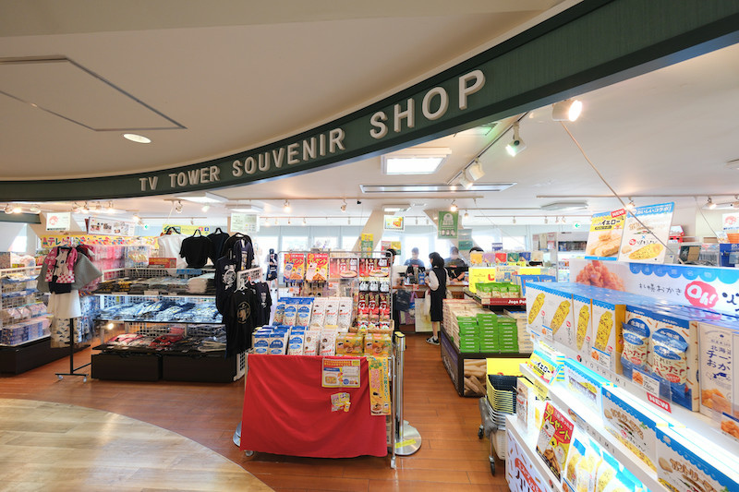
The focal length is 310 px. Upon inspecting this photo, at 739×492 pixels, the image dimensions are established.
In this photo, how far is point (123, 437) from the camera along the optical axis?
3.29 m

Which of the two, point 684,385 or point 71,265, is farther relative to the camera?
point 71,265

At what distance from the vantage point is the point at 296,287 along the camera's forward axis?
198 inches

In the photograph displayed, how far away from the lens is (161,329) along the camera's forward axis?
16.8 feet

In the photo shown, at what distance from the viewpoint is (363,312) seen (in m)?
4.96

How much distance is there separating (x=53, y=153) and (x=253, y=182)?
67.9 inches

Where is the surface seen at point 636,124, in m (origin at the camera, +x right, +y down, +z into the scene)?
(2.60, -1.19, 3.03)

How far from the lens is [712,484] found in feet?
3.14

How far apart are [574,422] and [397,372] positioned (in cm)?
175

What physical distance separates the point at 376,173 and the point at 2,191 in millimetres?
4255

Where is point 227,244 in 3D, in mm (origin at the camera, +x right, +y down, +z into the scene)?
(-1924, -25, 4227)

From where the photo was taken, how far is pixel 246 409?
299cm

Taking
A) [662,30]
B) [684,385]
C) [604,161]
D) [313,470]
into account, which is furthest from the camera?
[604,161]

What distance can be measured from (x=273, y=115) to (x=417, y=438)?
130 inches

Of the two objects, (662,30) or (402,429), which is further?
(402,429)

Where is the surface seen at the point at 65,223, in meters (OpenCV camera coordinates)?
(-6.11, -0.45, 6.25)

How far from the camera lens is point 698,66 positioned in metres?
2.07

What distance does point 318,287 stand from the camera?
16.2 ft

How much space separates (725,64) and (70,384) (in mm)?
7838

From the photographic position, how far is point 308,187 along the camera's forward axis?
6219 millimetres

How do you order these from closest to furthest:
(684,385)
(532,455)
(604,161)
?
(684,385) → (532,455) → (604,161)

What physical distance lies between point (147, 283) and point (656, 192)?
32.5ft

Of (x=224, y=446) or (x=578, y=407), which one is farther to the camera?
(x=224, y=446)
